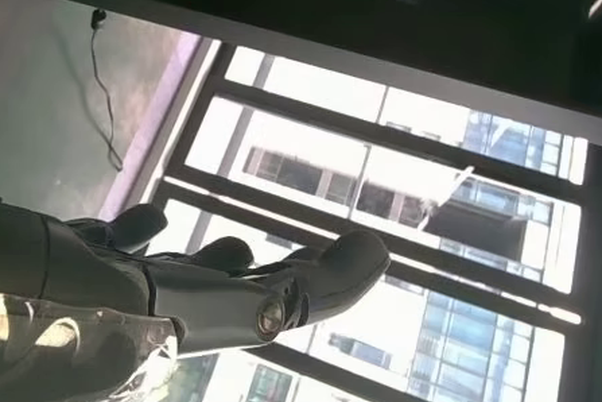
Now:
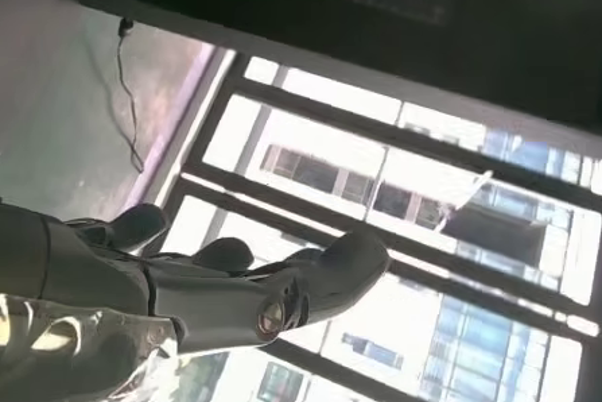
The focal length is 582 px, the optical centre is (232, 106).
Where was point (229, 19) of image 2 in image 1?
[202, 4]
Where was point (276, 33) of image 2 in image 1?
[251, 17]
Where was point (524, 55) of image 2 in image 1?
[502, 33]
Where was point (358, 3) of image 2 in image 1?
out of view
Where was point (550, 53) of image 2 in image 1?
[527, 30]
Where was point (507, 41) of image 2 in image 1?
[484, 19]
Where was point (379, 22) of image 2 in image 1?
[355, 3]
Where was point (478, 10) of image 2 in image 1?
out of view
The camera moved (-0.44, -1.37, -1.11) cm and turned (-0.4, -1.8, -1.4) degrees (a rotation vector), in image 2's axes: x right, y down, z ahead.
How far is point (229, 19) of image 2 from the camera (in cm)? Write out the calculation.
In image 1: (202, 4)
Lens distortion: small
With the camera's turn undone = (202, 4) rotated by (0.4, 1.8, 1.4) degrees = (223, -1)
Parallax in y = -1 - 19 = -20 px
Pixels from centre = -1 - 106 = -107 px
Depth = (focal length * move down - pixels from centre * move ahead) / parallax = (582 * (-1.37) - (-107) * (-1.11)) / (-20) = (-797.34 - 118.77) / (-20) = -916.11 / (-20) = 45.8 cm
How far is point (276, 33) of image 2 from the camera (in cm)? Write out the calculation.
In image 1: (251, 17)
Lens distortion: small
With the camera's turn undone = (251, 17) rotated by (0.4, 1.8, 1.4) degrees = (272, 13)
Parallax in y = 13 - 33 = -20 px
Pixels from centre = 13 - 106 = -93 px
Depth = (focal length * move down - pixels from centre * move ahead) / parallax = (582 * (-1.37) - (-93) * (-1.11)) / (-20) = (-797.34 - 103.23) / (-20) = -900.57 / (-20) = 45.0 cm
